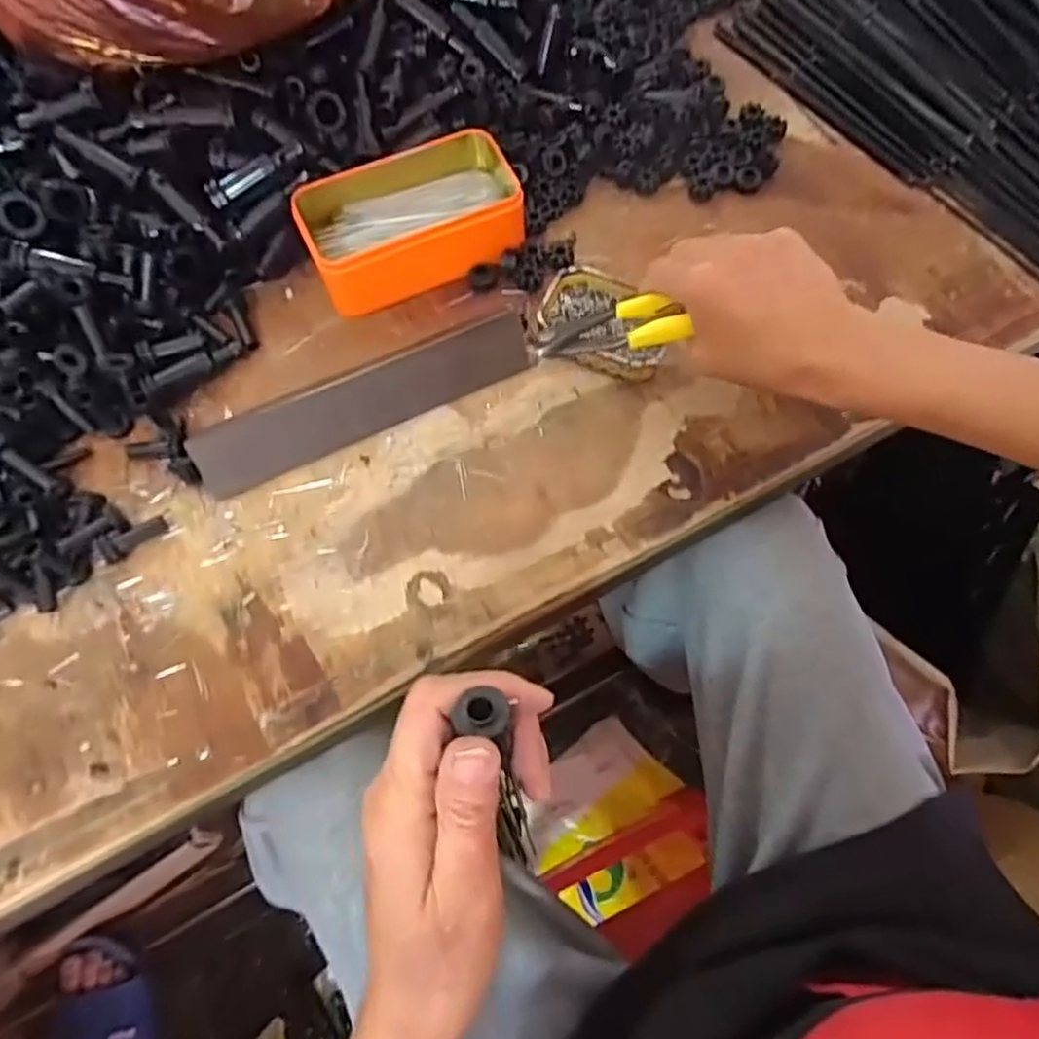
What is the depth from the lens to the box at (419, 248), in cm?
47.8
